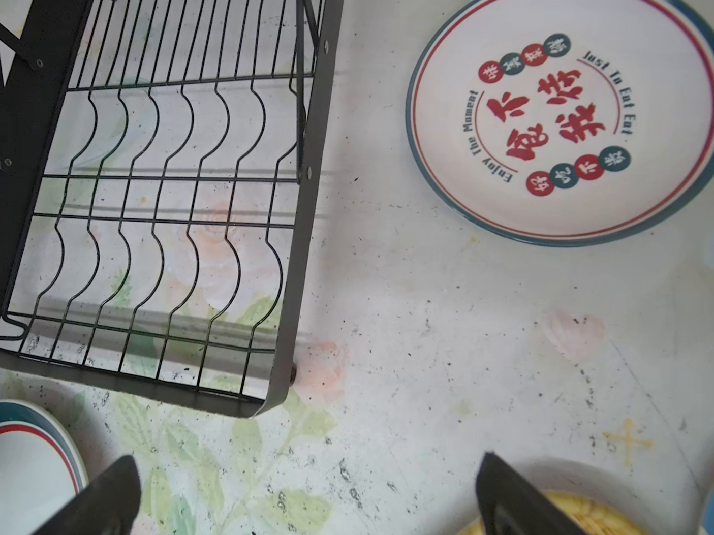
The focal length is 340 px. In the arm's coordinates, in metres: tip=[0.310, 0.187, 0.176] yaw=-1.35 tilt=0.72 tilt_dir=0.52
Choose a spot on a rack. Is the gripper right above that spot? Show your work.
Rack: at (125, 275)
Spot straight below the gripper: (360, 400)
Error right in the image ≈ -0.210 m
Error up in the image ≈ 0.099 m
Image right, in the arm's axes = (cos(yaw), sin(yaw)) = (cos(-1.35), sin(-1.35)) = (0.219, -0.976)
Image up, in the arm's axes = (-sin(yaw), cos(yaw)) = (0.976, 0.219)
Move = error right × image right + error up × image up = -0.210 × (0.219, -0.976) + 0.099 × (0.976, 0.219) = (0.051, 0.227) m
Target = tip + move = (0.310, 0.187) + (0.051, 0.227) = (0.361, 0.414) m
Length of the move = √(0.051² + 0.227²) = 0.233 m
Lined up (within 0.02 m)? 0.233 ≥ 0.02, so no
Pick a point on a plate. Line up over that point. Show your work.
Plate: at (572, 107)
Spot straight below the gripper: (360, 400)
Error right in the image ≈ 0.164 m
Error up in the image ≈ 0.197 m
Image right, in the arm's axes = (cos(yaw), sin(yaw)) = (cos(-1.35), sin(-1.35)) = (0.219, -0.976)
Image up, in the arm's axes = (-sin(yaw), cos(yaw)) = (0.976, 0.219)
Move = error right × image right + error up × image up = 0.164 × (0.219, -0.976) + 0.197 × (0.976, 0.219) = (0.228, -0.117) m
Target = tip + move = (0.310, 0.187) + (0.228, -0.117) = (0.538, 0.070) m
Length of the move = √(0.228² + (-0.117)²) = 0.256 m
Lined up to begin with (within 0.02 m)? 0.256 ≥ 0.02, so no
